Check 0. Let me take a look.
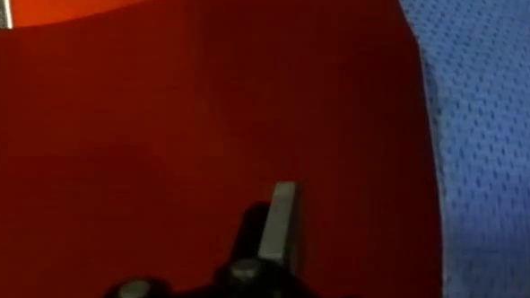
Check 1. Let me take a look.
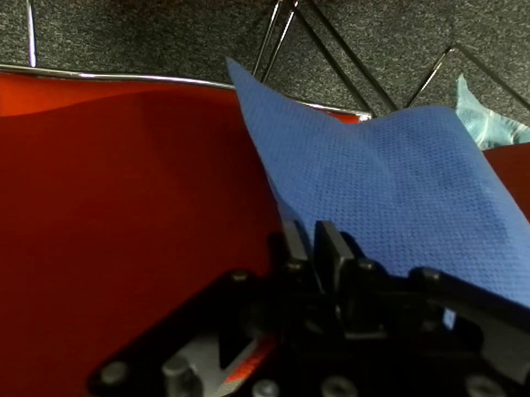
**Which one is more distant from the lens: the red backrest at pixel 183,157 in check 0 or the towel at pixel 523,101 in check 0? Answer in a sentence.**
That would be the red backrest.

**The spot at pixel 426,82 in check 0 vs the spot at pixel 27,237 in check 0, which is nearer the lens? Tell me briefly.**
the spot at pixel 426,82 in check 0

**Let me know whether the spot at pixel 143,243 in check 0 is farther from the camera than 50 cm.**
no

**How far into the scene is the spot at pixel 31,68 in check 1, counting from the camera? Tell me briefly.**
Roughly 35.4 cm.

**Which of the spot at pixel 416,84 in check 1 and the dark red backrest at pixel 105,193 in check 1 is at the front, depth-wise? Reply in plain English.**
The dark red backrest at pixel 105,193 in check 1, by the look of it.

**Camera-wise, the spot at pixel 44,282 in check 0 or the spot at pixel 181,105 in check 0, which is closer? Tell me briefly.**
the spot at pixel 44,282 in check 0

